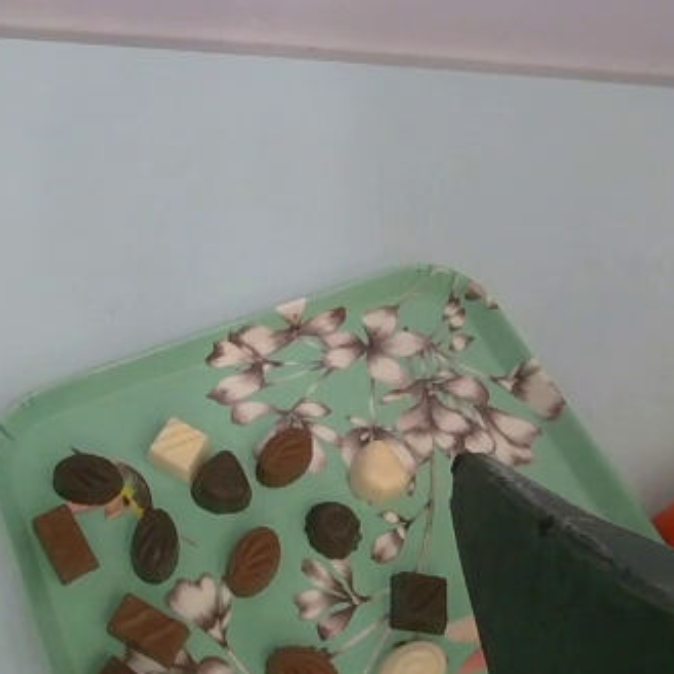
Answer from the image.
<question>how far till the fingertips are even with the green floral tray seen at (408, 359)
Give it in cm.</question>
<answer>About 22.6 centimeters.</answer>
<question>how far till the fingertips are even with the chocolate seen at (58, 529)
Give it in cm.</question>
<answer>About 11.3 centimeters.</answer>
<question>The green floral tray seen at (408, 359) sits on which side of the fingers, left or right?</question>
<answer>Right.</answer>
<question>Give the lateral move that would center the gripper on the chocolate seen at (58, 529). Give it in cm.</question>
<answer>Left: 8.1 centimeters.</answer>
